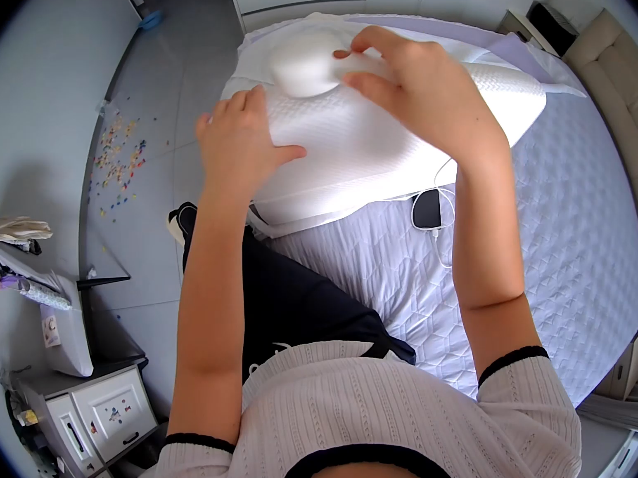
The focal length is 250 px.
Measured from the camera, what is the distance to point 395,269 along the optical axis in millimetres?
535

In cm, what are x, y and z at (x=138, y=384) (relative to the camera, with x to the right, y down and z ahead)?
(-89.0, 70.3, 84.9)

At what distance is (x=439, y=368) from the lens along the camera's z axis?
49.2 centimetres

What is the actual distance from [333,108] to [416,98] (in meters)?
0.132

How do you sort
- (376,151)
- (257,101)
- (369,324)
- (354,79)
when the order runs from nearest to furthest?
(354,79), (257,101), (376,151), (369,324)

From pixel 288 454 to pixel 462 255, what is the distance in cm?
25.0

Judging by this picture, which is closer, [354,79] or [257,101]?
[354,79]

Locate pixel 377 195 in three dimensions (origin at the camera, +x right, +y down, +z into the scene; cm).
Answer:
(13.0, -9.8, 55.0)

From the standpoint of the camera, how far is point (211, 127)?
0.235 meters

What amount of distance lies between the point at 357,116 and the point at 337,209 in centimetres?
29.5

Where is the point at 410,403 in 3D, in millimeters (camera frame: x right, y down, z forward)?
(88, 160, 197)

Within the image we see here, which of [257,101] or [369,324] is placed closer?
[257,101]

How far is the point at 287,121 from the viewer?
25.2cm

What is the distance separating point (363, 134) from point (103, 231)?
1.558 m

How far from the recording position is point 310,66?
0.189 m

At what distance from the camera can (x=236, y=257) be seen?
255mm

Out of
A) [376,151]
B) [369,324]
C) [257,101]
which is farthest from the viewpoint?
[369,324]

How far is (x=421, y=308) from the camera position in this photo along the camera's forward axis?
0.521 meters

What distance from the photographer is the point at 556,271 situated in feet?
1.727

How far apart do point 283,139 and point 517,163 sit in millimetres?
740

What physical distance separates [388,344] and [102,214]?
163.7 centimetres

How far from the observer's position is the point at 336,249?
0.548m

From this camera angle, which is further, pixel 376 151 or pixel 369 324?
pixel 369 324
